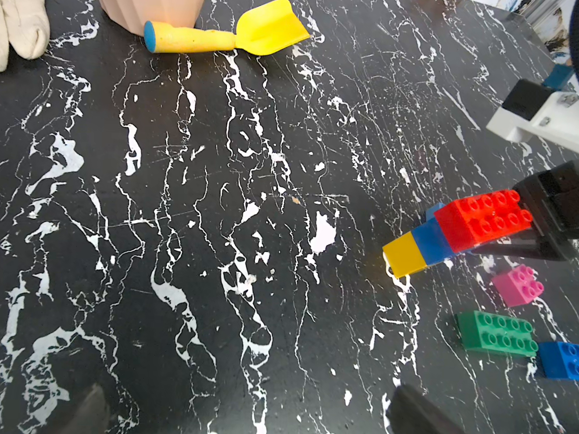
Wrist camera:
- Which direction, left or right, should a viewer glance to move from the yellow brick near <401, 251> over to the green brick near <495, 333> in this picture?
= right
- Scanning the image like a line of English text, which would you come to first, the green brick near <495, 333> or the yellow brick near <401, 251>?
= the yellow brick
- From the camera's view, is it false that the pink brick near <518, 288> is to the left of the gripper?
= yes
